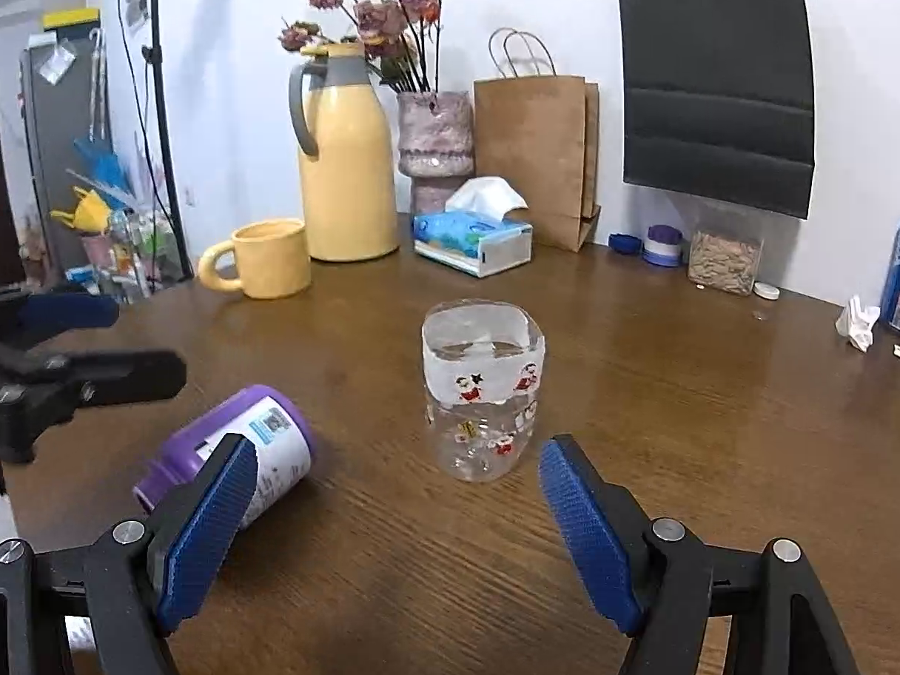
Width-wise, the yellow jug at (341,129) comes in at 13.0 cm.
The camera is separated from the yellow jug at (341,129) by 56.8 cm.
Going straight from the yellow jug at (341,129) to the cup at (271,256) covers 19.9 cm.
